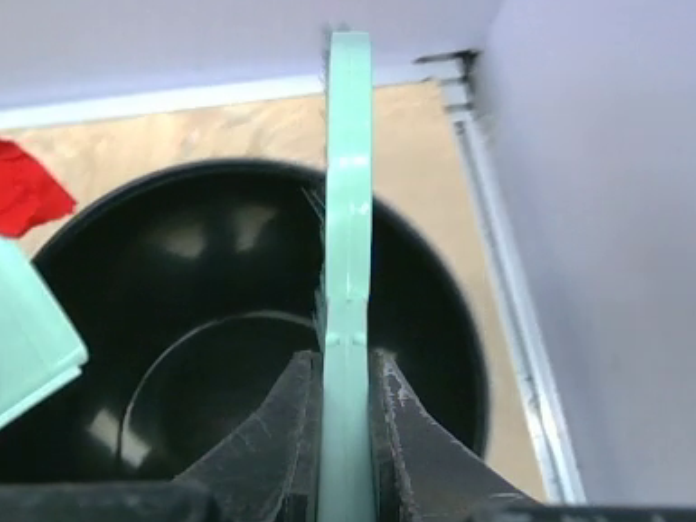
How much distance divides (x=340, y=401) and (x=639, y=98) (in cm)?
41.8

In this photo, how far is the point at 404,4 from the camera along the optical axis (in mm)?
631

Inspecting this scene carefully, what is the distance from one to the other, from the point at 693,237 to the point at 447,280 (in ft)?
0.619

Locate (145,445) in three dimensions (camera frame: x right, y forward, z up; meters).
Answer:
(-0.152, 0.530, -0.139)

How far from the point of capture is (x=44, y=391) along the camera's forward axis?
25.0 cm

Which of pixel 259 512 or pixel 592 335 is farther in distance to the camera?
pixel 592 335

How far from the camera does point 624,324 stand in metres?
0.514

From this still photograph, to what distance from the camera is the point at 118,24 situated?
587 millimetres

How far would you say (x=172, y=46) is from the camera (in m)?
0.621

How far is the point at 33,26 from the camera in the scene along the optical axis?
22.42 inches

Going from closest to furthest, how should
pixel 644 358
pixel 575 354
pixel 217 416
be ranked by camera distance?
pixel 644 358, pixel 217 416, pixel 575 354

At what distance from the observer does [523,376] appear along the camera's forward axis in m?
0.605

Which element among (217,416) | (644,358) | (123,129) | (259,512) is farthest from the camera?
(123,129)

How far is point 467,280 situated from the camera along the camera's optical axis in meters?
0.618

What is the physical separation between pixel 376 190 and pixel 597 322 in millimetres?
220

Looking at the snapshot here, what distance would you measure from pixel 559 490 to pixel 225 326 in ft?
1.000

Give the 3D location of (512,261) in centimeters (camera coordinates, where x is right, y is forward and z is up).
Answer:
(15.3, 66.1, 0.0)

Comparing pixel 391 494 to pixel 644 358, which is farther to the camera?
pixel 644 358

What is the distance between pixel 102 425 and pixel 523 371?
1.130ft

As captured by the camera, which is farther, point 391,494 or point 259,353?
point 259,353

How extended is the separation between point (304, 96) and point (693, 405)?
0.422 m

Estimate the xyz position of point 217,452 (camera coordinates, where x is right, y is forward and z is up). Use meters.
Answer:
(-0.017, 0.094, -0.025)

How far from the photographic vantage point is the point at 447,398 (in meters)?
0.363
